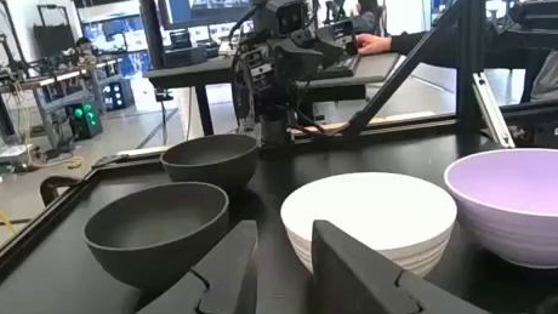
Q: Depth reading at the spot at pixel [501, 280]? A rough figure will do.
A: 0.4 m.
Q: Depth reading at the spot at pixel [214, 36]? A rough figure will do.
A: 1.4 m.
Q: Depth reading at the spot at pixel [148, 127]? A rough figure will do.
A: 5.0 m.
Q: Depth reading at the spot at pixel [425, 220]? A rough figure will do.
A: 0.4 m.
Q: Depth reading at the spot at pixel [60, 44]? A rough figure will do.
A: 4.9 m.
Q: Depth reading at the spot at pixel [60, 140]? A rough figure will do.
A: 4.5 m.
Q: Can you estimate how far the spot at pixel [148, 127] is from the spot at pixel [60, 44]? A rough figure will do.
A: 1.6 m.
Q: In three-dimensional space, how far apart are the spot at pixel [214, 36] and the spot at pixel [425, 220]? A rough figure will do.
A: 1.2 m.
